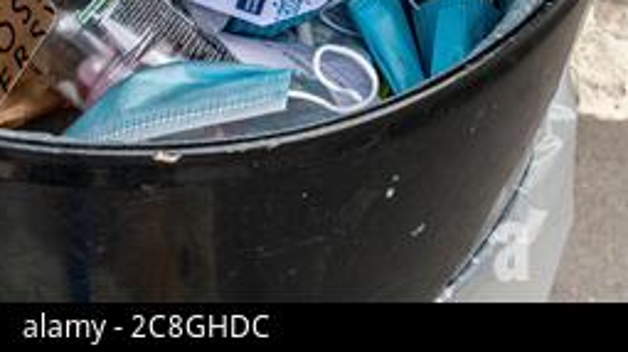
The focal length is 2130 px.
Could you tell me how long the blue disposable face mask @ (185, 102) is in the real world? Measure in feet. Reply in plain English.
Looks like 0.5 feet.
